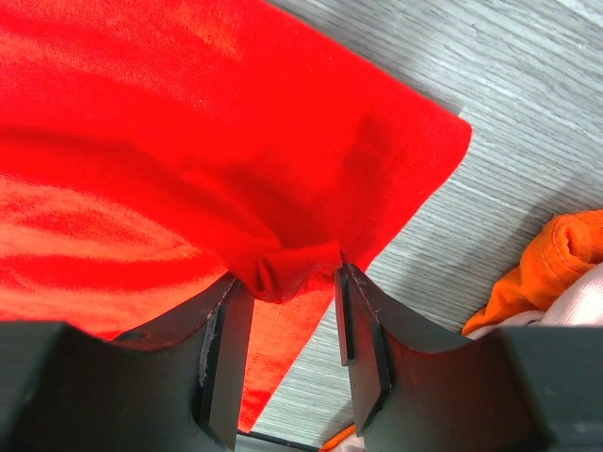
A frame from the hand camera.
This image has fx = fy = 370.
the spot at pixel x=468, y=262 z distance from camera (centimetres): 16.9
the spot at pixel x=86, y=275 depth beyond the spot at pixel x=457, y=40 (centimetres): 5.6
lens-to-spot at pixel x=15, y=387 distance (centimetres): 3.1
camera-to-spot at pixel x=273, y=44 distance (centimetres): 11.8
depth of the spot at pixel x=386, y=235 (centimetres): 15.5
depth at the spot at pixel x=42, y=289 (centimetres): 17.6
